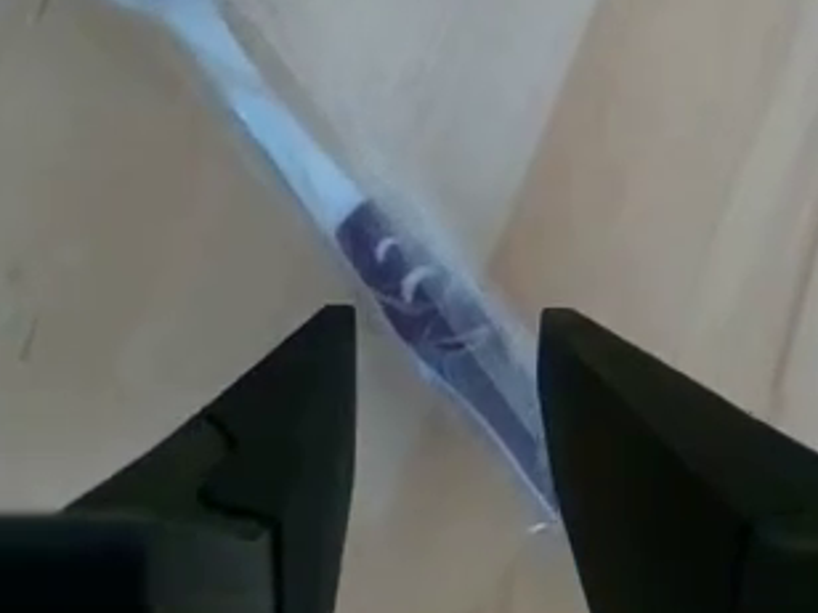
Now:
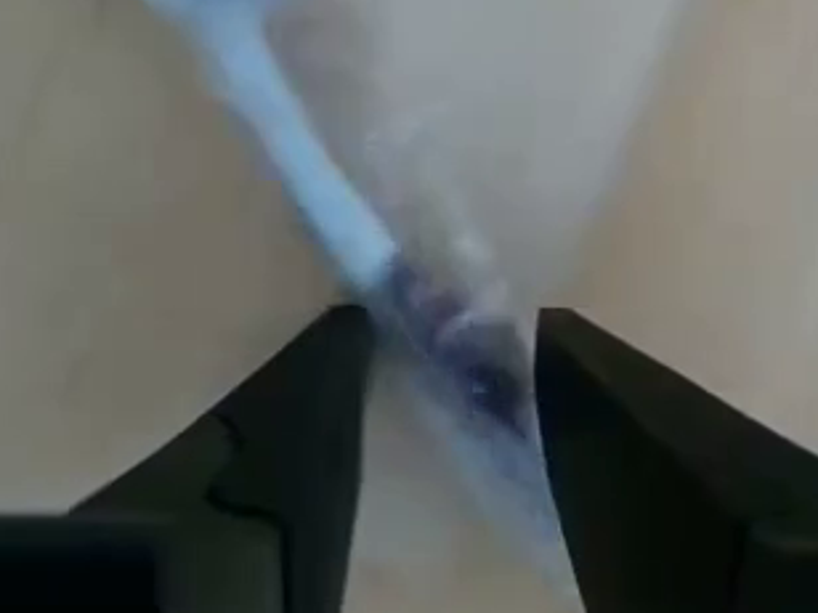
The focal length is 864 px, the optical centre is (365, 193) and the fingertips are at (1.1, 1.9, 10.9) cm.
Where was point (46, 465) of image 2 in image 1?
[15, 433]
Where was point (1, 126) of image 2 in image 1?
out of view
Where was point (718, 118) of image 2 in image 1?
[628, 102]
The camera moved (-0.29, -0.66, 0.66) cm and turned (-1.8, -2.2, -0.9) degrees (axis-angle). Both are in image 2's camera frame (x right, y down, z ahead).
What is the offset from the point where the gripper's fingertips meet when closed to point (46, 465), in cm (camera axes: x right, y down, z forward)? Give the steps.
Same point in image 1: (15, 433)
Lens distortion: small
With the camera's turn undone = (15, 433) rotated by (1.8, 2.2, 0.9) degrees = (52, 396)
Shift in y = 396 - 465 = -69 px
Pixels from centre = 396 - 193 = 203 px
Depth = (focal length · move down - pixels from centre · move ahead) / shift = (864 · (-0.66) - 203 · 0.66) / (-69) = (-570.24 - 133.98) / (-69) = -704.22 / (-69) = 10.2 cm
Right of the camera = (x - centre x) · depth / focal length = (46 - 365) · 10.2 / 864 = -3.8 cm
Down from the camera = (y - centre y) · depth / focal length = (465 - 193) · 10.2 / 864 = 3.2 cm
From the fingertips = (right, down, depth) - fingertips = (-3.8, 3.2, 10.2) - (1.1, 1.9, 10.9) = (-4.9, 1.3, -0.7) cm
Between the fingers? maybe
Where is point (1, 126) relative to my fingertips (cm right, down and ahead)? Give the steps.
Same point in image 1: out of view, so can't triangulate
Estimated depth ≈ 8.9 cm
Right of the camera = (x - centre x) · depth / focal length = (1 - 365) · 8.9 / 864 = -3.7 cm
Down from the camera = (y - centre y) · depth / focal length = (126 - 193) · 8.9 / 864 = -0.7 cm
From the fingertips = (right, down, depth) - fingertips = (-3.7, -0.7, 8.9) - (1.1, 1.9, 10.9) = (-4.8, -2.6, -2.0) cm
Between the fingers? no
